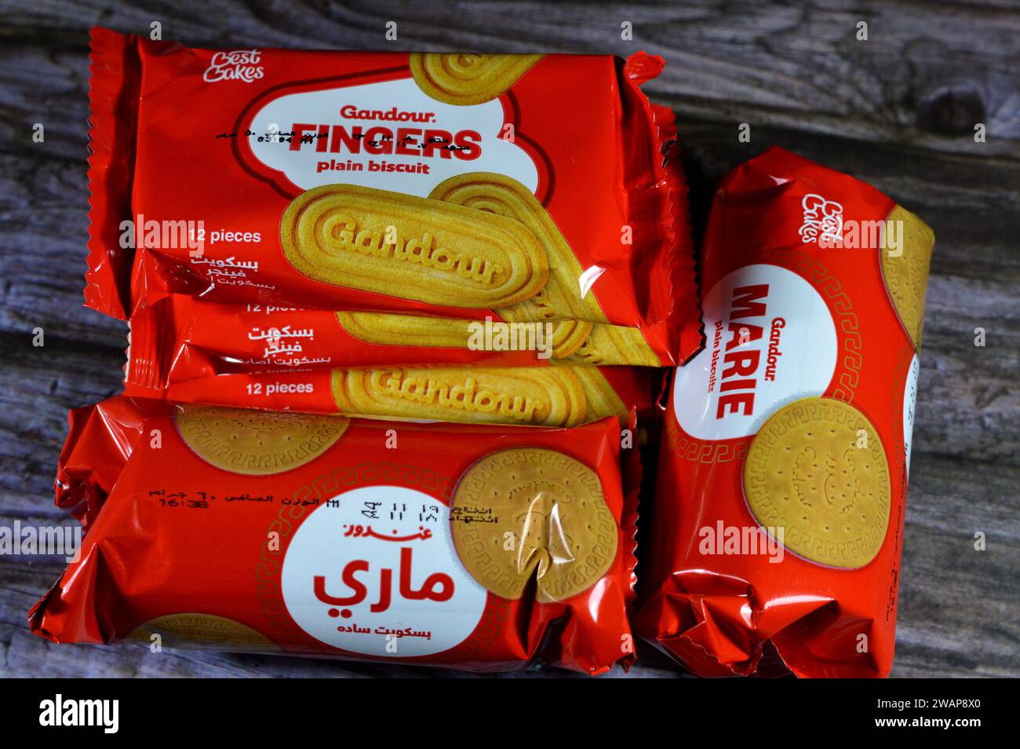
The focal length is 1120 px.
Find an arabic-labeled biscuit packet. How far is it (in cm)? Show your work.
Position in the image: (347, 538)
Edges: (57, 502), (632, 551)
Apparent size = √((632 − 57)² + (551 − 502)²) = 577 px
True size ≈ 13.7 cm
Depth = focal length × true size / apparent size = 1120 × 13.7 / 577 = 26.6 cm
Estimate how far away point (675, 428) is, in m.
0.278
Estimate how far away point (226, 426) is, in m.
0.276
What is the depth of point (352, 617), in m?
0.265
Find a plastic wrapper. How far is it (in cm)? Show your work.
Position in the image: (387, 187)
Edges: (91, 162), (683, 212)
Apparent size = √((683 − 91)² + (212 − 162)²) = 594 px
True size ≈ 14.1 cm
Depth = focal length × true size / apparent size = 1120 × 14.1 / 594 = 26.6 cm
